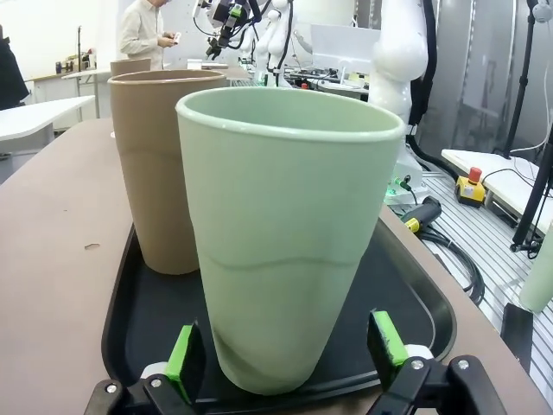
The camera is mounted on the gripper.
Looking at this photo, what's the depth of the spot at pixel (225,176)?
About 88 millimetres
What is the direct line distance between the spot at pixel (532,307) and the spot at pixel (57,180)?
About 826 millimetres
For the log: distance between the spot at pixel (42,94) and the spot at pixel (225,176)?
About 4658 millimetres
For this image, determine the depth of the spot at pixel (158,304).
About 223 millimetres
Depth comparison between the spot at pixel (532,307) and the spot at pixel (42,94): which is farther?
The spot at pixel (42,94)
